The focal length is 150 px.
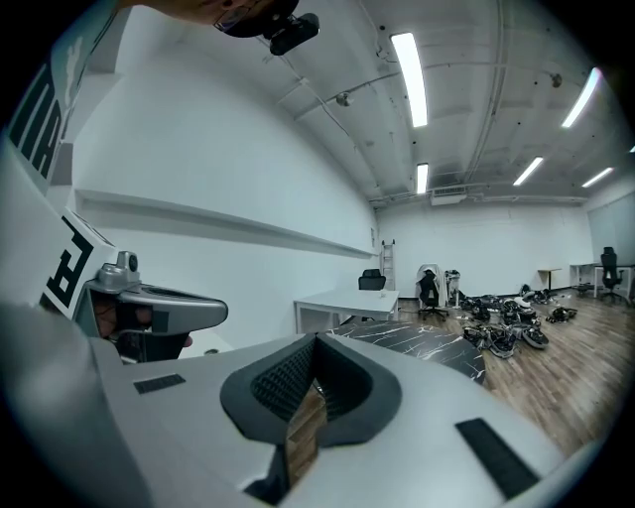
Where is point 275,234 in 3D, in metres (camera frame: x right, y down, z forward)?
(-0.434, -0.227, 1.450)

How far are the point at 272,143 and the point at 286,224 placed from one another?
870 mm

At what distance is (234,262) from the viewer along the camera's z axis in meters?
1.081

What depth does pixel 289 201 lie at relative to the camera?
1438 millimetres

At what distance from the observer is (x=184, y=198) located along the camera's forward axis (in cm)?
66.6

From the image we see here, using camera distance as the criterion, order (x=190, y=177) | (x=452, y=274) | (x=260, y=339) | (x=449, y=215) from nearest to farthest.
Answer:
(x=190, y=177), (x=260, y=339), (x=452, y=274), (x=449, y=215)

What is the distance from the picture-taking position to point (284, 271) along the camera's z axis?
4.989 ft

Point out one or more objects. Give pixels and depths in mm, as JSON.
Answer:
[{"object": "table", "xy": [421, 342], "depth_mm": 594}]

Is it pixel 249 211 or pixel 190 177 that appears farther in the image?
pixel 249 211

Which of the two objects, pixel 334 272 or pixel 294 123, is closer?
pixel 294 123

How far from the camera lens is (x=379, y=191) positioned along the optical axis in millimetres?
3683

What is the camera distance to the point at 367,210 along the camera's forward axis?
157.51 inches

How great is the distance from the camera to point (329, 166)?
7.486ft

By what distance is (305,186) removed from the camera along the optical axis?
1680mm

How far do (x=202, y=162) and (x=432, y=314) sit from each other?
13.780 ft

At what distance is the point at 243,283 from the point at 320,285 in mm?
1151

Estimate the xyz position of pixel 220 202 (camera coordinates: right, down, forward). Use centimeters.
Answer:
(-65.9, -36.7, 86.6)

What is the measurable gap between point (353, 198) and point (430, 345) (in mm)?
3078
